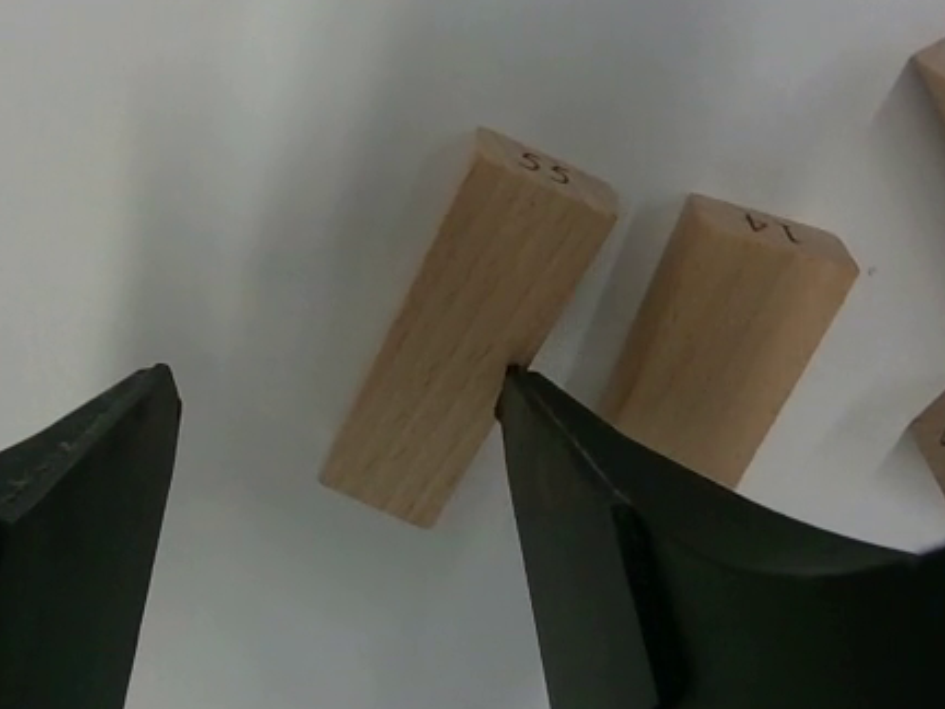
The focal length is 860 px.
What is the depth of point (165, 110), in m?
0.154
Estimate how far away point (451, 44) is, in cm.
13.8
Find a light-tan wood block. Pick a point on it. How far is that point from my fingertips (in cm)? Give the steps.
Where the fingertips would meet: pixel (334, 392), depth: about 14.9 cm
Light-tan wood block: pixel (523, 230), depth: about 13.5 cm
Forward = object depth - fingertip depth = 13.5 - 14.9 = -1.4 cm
Right of the fingertips: about 3.0 cm
Down from the fingertips: about -2.7 cm
Distance = sqrt(forward^2 + right^2 + down^2) = sqrt((-1.4)^2 + 3.0^2 + (-2.7)^2) = 4.3 cm
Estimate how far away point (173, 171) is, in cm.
15.9
